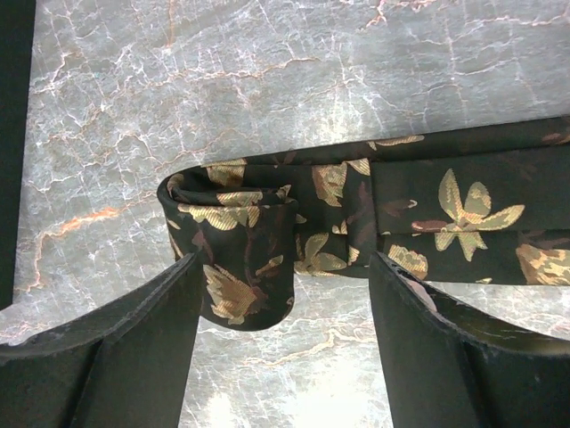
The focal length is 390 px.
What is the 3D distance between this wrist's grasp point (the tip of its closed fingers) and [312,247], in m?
0.046

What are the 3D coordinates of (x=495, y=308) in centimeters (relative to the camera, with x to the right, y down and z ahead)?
(9.7, 4.3, 17.6)

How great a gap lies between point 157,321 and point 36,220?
0.229 meters

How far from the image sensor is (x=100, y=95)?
227 mm

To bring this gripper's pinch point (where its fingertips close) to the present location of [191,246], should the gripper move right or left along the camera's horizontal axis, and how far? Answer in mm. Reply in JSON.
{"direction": "left", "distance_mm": 39}

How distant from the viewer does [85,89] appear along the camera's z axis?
9.06 inches

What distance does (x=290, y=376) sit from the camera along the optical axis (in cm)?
22.6

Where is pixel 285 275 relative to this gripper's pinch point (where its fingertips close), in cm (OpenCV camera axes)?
(0.1, 0.7, 1.1)

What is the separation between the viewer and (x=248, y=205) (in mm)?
148

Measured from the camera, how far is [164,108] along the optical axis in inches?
8.41

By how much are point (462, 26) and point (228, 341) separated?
0.206 m

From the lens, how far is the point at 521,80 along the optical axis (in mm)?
152

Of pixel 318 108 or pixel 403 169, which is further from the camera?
pixel 318 108

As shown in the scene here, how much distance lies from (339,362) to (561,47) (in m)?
0.177

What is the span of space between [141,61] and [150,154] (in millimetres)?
51

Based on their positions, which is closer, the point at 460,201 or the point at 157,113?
the point at 460,201

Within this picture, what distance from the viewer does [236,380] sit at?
0.795 ft

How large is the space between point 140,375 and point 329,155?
0.126 m

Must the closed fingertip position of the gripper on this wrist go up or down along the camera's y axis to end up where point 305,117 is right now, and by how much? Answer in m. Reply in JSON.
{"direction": "up", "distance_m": 0.066}

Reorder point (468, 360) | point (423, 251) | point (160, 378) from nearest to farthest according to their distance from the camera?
point (468, 360)
point (160, 378)
point (423, 251)

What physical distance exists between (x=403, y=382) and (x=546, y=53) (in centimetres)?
13.5

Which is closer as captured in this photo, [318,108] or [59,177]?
[318,108]

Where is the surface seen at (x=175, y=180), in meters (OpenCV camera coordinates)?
(-0.051, -0.016, 0.181)

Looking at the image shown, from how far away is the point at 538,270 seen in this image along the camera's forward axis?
16.0 centimetres

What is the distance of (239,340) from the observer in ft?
0.767

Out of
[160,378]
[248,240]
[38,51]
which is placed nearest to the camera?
[160,378]

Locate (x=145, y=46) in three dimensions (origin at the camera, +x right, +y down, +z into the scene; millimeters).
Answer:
(-76, -91, 209)
